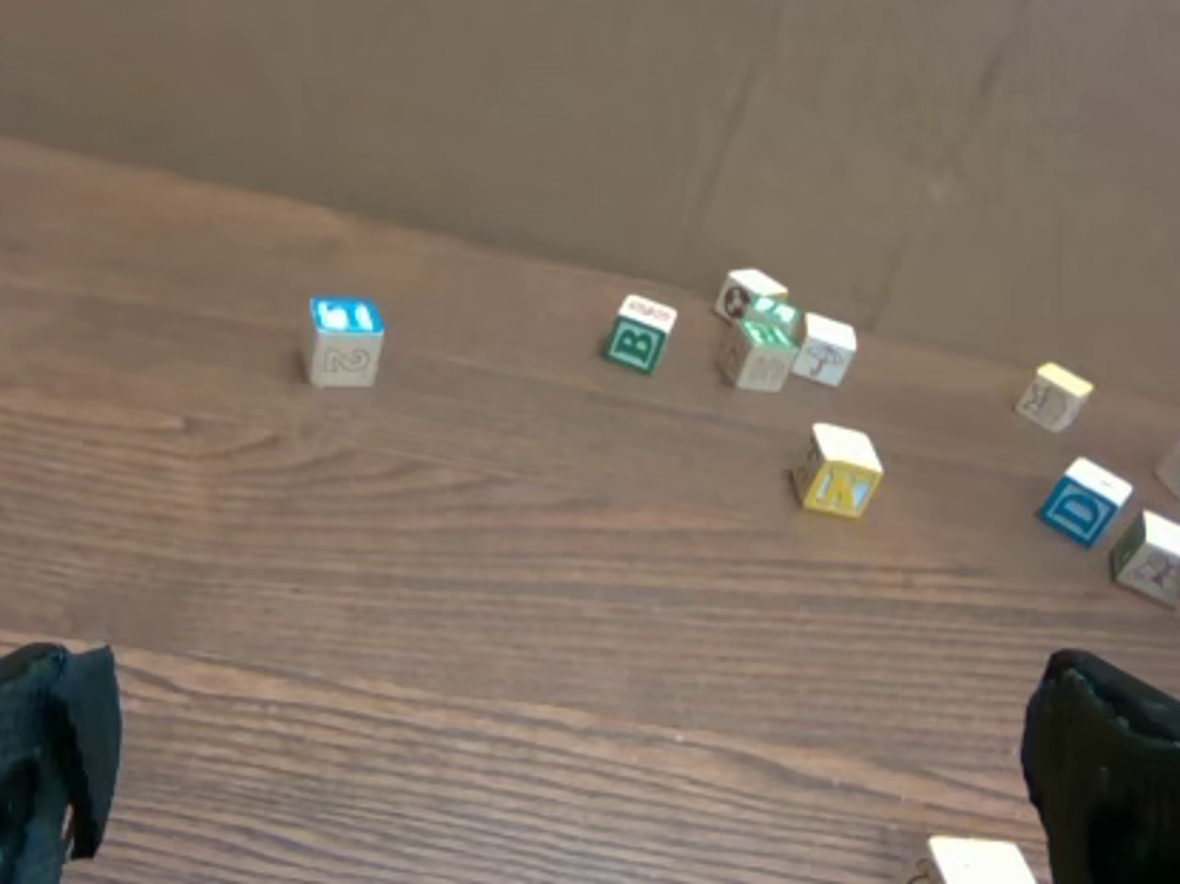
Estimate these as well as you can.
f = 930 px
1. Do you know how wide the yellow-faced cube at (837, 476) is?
I'd estimate 3.5 cm.
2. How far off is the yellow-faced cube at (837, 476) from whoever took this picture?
Approximately 43.6 cm.
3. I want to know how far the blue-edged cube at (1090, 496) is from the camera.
Estimated at 47.4 cm.
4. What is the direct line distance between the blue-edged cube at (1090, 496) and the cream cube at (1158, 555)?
It comes to 4.2 cm.
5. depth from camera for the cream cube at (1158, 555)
Close to 44.4 cm.
